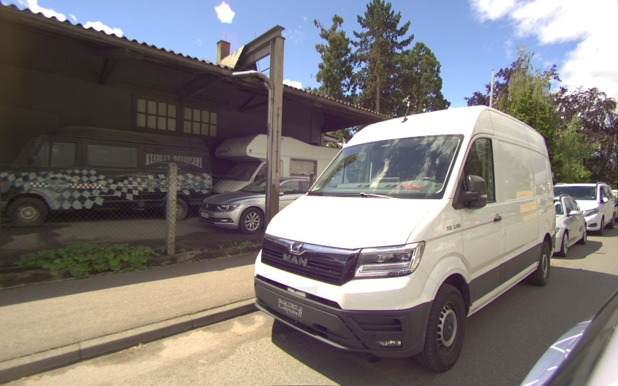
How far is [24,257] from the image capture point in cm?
471

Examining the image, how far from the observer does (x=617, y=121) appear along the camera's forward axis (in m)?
35.8

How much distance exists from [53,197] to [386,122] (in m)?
7.81

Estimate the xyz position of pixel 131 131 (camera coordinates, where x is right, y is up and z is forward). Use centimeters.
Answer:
(-479, 153, 883)

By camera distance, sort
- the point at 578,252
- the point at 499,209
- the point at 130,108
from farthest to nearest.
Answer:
the point at 130,108 > the point at 578,252 > the point at 499,209

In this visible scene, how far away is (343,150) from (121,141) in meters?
6.81

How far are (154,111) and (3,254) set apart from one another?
734 centimetres

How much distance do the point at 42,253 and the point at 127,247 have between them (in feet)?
4.42

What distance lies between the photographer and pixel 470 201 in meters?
2.99

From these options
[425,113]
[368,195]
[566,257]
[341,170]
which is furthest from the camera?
[566,257]

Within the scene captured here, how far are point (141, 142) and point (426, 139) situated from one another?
7.93m

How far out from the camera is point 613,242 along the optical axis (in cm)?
967

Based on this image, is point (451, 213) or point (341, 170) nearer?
point (451, 213)

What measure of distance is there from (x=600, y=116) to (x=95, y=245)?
48508mm

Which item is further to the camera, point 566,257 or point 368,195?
point 566,257

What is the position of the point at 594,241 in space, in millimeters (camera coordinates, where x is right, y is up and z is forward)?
(8753, -1520, 9675)

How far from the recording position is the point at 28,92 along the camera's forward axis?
30.0 ft

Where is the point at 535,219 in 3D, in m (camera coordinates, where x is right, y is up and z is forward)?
(3.25, -0.41, 4.50)

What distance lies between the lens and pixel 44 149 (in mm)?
7463

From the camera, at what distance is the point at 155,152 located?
9.09 m

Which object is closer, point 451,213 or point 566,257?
point 451,213

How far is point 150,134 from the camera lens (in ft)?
30.0

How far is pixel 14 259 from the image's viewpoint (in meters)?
4.91
